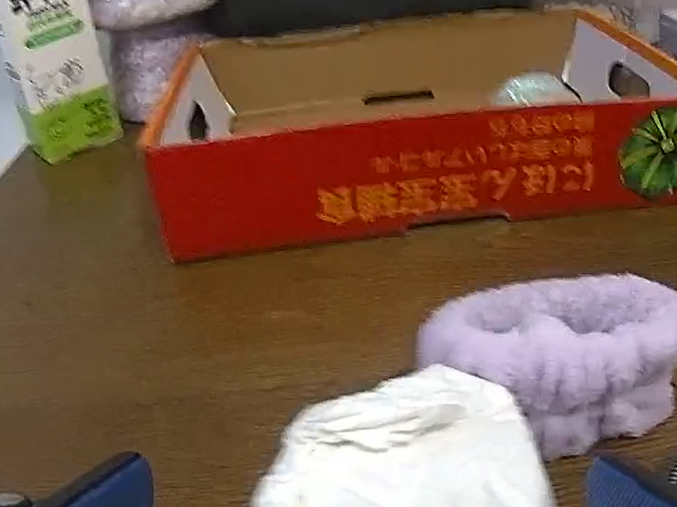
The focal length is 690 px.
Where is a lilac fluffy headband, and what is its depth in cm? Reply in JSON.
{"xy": [590, 351], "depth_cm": 20.6}
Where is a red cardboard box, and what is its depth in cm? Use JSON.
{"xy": [361, 132], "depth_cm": 33.5}
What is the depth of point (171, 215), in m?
0.351
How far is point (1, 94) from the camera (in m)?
0.652
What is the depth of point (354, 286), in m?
0.342
